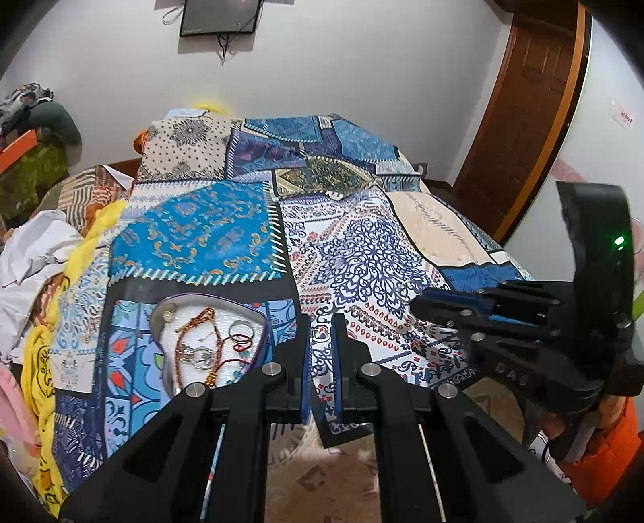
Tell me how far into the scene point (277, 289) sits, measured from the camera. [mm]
252 mm
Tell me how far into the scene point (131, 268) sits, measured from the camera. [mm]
207 mm
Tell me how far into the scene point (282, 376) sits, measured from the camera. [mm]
76 mm
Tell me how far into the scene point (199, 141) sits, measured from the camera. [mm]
485 mm
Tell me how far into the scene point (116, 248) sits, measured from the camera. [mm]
220 mm
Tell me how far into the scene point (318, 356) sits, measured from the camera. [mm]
170 mm
